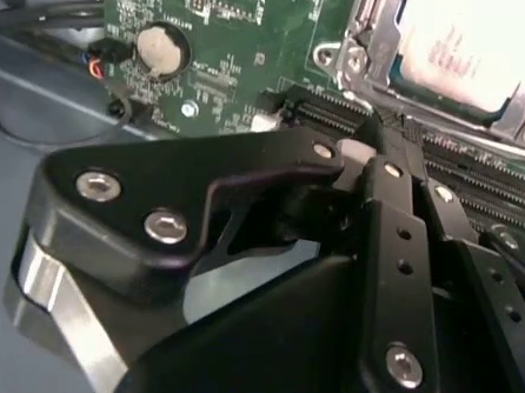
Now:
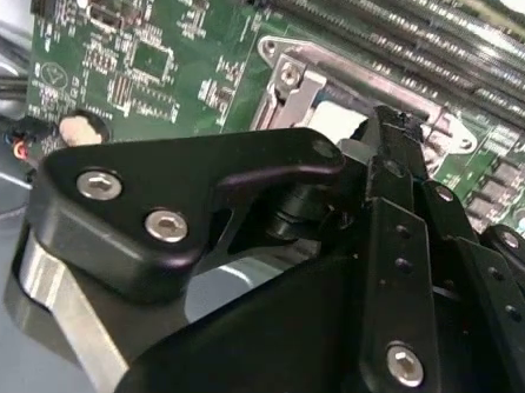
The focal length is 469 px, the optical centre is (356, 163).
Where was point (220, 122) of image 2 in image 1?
[314, 17]
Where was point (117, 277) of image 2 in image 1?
on the gripper
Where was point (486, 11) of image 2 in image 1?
out of view
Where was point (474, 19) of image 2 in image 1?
out of view
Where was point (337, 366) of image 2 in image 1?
on the gripper
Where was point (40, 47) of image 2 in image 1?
out of view
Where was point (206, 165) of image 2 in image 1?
on the gripper
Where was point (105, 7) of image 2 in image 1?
out of view
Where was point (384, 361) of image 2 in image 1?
on the gripper
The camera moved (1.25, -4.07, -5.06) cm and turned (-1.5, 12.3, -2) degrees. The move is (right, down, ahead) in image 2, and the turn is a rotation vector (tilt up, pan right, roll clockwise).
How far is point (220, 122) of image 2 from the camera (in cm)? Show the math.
Match in image 1: (314, 17)
Lens distortion: small
Without the rotation = (314, 17) rotated by (1.5, -12.3, 2) degrees = (214, -6)
Disparity in y = -6 - 122 = -128 px
Pixels from centre = -6 - 163 = -169 px
Depth = (focal length * move down - pixels from centre * move ahead) / disparity = (469 * (-4.07) - (-169) * (-5.06)) / (-128) = (-1908.83 - 855.14) / (-128) = -2763.97 / (-128) = 21.6 cm
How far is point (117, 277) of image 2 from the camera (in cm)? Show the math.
Match in image 1: it moves with the camera, so can't triangulate
Depth by eye ≈ 6.6 cm
